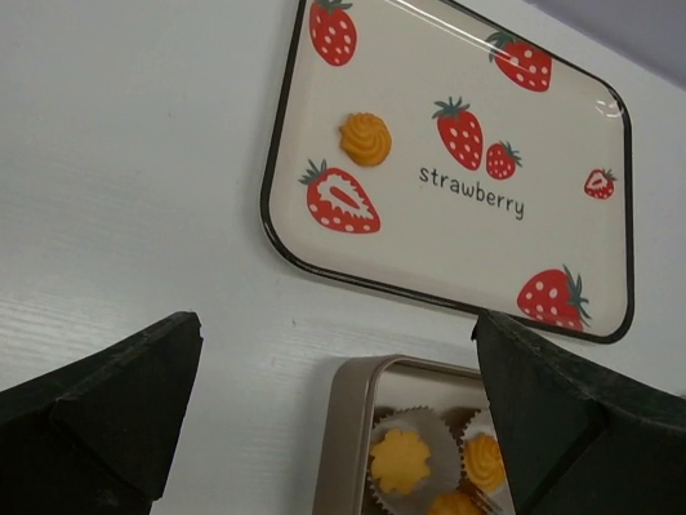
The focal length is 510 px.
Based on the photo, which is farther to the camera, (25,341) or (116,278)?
(116,278)

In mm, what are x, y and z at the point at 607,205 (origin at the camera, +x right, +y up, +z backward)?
(256, 50, -479)

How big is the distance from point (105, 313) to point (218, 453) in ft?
0.341

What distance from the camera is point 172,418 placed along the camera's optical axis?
129mm

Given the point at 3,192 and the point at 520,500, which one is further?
the point at 3,192

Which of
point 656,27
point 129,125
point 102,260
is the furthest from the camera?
point 656,27

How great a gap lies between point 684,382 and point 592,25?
37.5 centimetres

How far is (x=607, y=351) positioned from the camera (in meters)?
0.444

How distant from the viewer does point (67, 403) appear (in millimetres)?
83

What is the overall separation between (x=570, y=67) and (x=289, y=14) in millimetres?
283

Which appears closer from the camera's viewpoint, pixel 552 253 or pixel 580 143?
pixel 552 253

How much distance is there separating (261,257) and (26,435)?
25.9cm

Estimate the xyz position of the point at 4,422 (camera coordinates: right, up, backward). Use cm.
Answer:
(-4.8, -2.3, -7.1)

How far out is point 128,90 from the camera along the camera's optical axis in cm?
31.7

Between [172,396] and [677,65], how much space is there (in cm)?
65.6

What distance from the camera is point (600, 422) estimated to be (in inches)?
2.96

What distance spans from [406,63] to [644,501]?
395 mm

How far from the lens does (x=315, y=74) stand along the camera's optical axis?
1.222 ft

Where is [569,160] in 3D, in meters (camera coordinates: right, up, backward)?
(0.214, 0.091, -0.469)

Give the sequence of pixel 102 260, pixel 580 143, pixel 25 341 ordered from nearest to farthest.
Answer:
pixel 25 341 → pixel 102 260 → pixel 580 143

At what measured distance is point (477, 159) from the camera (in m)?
0.422

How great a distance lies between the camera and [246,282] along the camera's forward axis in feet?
1.059

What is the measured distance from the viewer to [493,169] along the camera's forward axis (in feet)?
1.400
